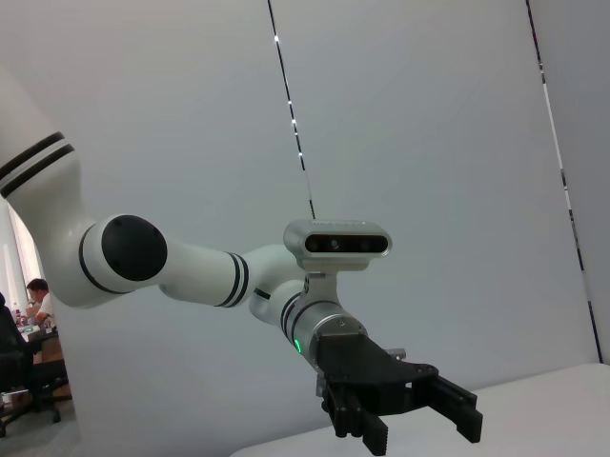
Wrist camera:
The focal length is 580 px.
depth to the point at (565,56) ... 84.4 cm
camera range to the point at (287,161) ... 88.1 cm
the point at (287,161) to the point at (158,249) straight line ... 43.5 cm
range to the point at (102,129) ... 84.9 cm
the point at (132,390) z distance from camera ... 85.8 cm
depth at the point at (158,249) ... 47.2 cm
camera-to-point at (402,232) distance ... 90.3 cm
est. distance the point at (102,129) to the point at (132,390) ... 38.6 cm
